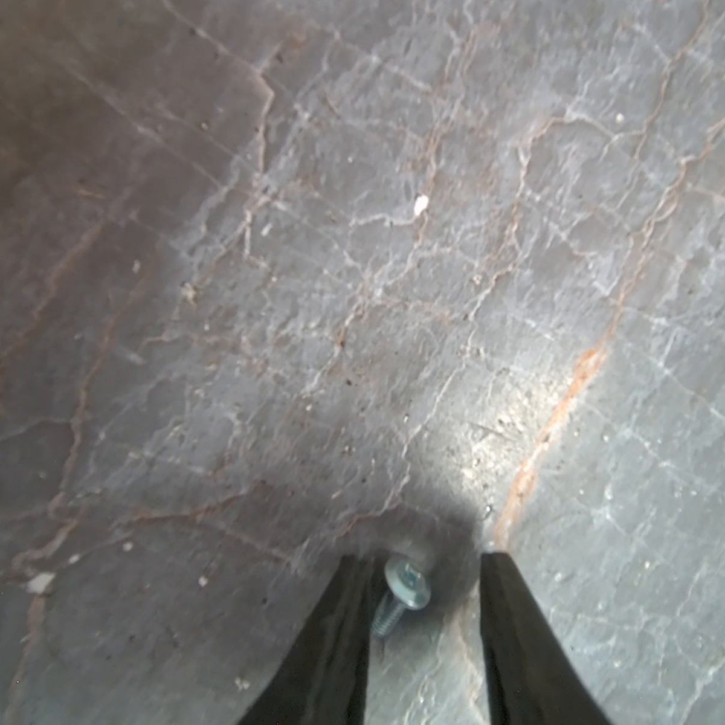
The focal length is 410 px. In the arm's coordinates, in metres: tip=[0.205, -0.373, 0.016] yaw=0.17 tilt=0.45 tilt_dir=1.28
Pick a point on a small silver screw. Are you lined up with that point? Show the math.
Small silver screw: pixel (403, 586)
Spot straight below the gripper: (419, 580)
Gap right in the image: about -0.004 m
Gap up in the image: about 0.000 m
Image right, in the arm's axes = (cos(yaw), sin(yaw)) = (cos(0.17), sin(0.17)) = (0.986, 0.169)
Image up, in the arm's axes = (-sin(yaw), cos(yaw)) = (-0.169, 0.986)
Move = gap right * image right + gap up * image up = -0.004 * (0.986, 0.169) + 0.000 * (-0.169, 0.986) = (-0.004, -0.001) m
Goal = tip + move = (0.205, -0.373) + (-0.004, -0.001) = (0.201, -0.374) m
Distance to move = sqrt((-0.004)^2 + (-0.001)^2) = 0.004 m
Lined up (within 0.02 m)? 0.004 < 0.02, so yes
